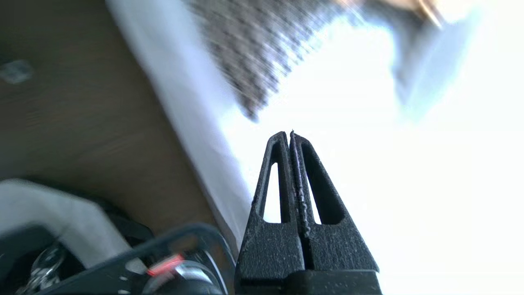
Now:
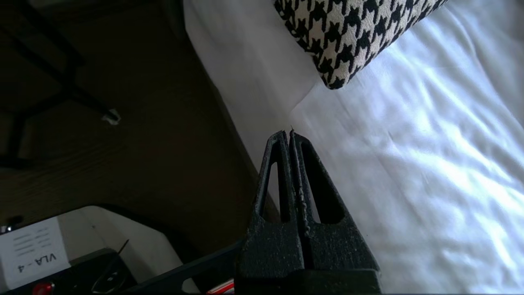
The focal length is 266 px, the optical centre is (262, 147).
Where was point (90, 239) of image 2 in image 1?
[13, 213]
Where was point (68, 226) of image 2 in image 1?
out of view
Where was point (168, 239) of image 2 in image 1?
[102, 208]
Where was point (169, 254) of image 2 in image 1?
[104, 221]
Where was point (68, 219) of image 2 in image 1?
out of view
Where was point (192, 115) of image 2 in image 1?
[120, 79]
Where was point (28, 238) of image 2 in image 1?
out of view
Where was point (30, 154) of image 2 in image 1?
out of view
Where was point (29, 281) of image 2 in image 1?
out of view
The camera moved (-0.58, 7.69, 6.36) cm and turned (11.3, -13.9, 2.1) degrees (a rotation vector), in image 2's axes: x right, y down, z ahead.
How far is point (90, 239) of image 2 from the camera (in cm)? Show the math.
Same point in image 1: (13, 213)
Lens distortion: small
With the camera's turn undone = (13, 213) rotated by (-11.3, 13.9, -2.1) degrees = (105, 263)
Disparity in y = 263 − 239 = 24 px
Pixels from centre = 263 − 147 = 116 px
Depth = (focal length × move down − pixels from centre × move ahead) ÷ disparity = (266 × 7.69 − 116 × 6.36) ÷ 24 = (2045.54 − 737.76) ÷ 24 = 1307.78 ÷ 24 = 54.5 cm
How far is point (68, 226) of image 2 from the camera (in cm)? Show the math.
Same point in image 1: out of view, so can't triangulate
Depth ≈ 55.5 cm
